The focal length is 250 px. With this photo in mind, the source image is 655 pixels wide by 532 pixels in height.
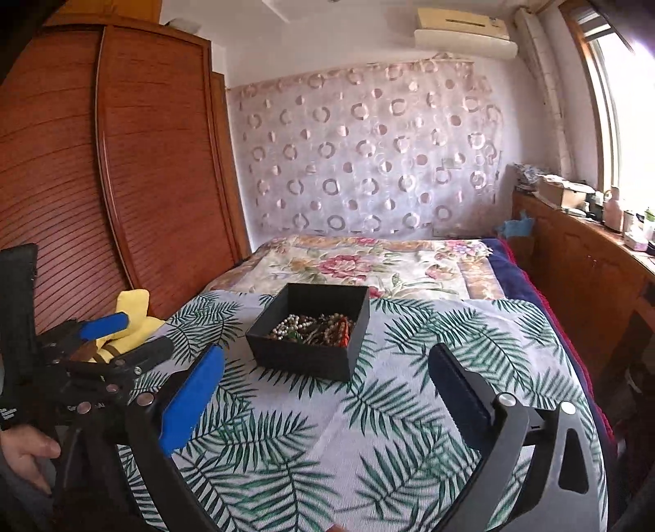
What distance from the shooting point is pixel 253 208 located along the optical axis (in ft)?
7.647

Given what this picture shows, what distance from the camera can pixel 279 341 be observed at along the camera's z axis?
271 millimetres

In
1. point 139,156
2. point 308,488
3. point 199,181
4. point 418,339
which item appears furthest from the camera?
point 199,181

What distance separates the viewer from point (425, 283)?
3.229 feet

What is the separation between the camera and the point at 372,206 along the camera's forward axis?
2061mm

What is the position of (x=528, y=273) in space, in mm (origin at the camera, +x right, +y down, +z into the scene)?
(1482, -22, 1409)

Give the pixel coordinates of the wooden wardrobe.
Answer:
[115,184]

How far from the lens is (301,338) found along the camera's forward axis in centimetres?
32.9

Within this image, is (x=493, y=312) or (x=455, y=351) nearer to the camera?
(x=455, y=351)

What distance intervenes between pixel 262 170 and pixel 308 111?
69.1 centimetres

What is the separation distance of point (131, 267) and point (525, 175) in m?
2.515

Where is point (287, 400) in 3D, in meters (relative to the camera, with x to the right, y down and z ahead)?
(-0.043, 0.140, 0.259)

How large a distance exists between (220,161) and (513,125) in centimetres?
223.5

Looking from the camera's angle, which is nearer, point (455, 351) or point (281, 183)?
point (455, 351)

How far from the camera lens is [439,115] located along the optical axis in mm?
1538

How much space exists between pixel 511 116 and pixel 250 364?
2396 mm

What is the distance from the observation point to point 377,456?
185 mm

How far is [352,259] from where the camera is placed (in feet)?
4.267
